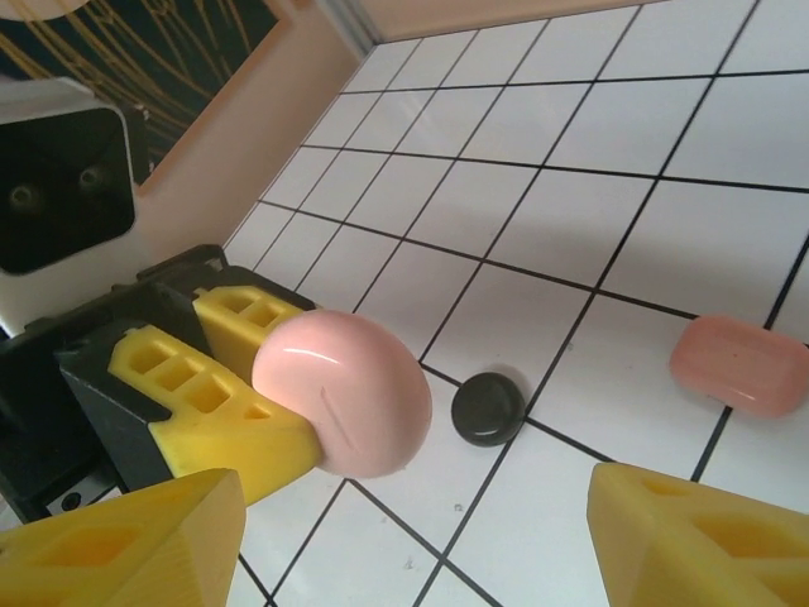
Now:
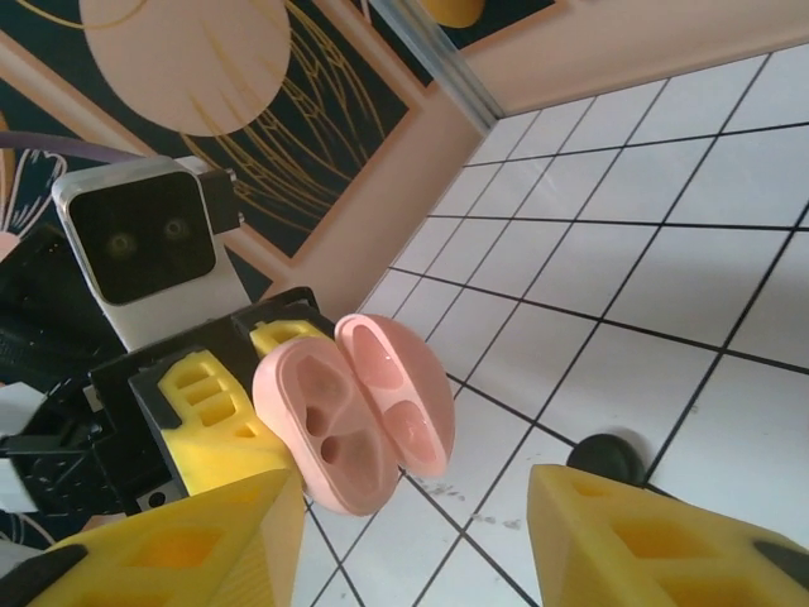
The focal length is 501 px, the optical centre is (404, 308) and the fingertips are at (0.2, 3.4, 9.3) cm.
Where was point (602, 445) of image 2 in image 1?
[487, 384]
